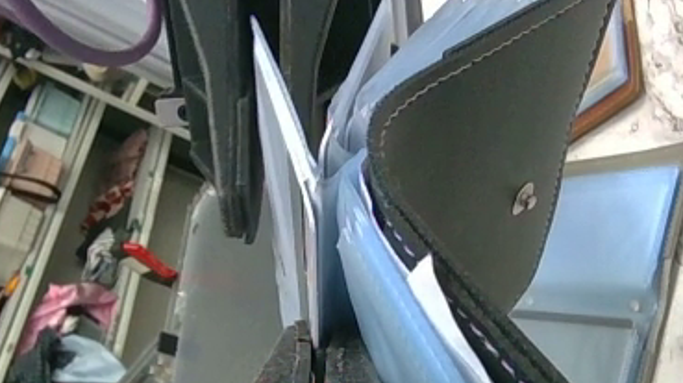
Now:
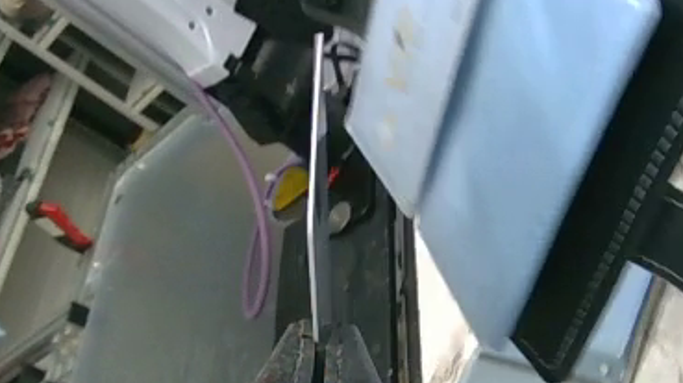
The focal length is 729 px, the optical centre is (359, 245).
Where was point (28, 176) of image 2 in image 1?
[137, 227]
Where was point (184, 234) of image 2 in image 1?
[249, 249]
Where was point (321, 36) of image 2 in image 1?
hidden
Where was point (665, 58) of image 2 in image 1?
moved
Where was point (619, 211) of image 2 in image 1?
moved
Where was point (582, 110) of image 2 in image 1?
moved
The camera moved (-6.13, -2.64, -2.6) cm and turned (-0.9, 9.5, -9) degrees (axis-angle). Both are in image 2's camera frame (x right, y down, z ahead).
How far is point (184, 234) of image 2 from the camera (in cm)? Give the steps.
Match in image 1: (249, 249)
Lens distortion: small
With the camera's turn undone = (249, 249) rotated by (0.9, -9.5, 9) degrees = (123, 210)
Parallax in x = 123 − 184 = -61 px
Pixels from centre = 123 − 359 = -236 px
Depth = (focal length × move right − pixels from centre × move ahead) ÷ parallax = (729 × (-6.13) − (-236) × (-2.6)) ÷ (-61) = (-4468.77 − 613.6) ÷ (-61) = -5082.37 ÷ (-61) = 83.3 cm
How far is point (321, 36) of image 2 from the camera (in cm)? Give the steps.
Match in image 1: hidden, so can't triangulate
Estimated depth ≈ 44.8 cm
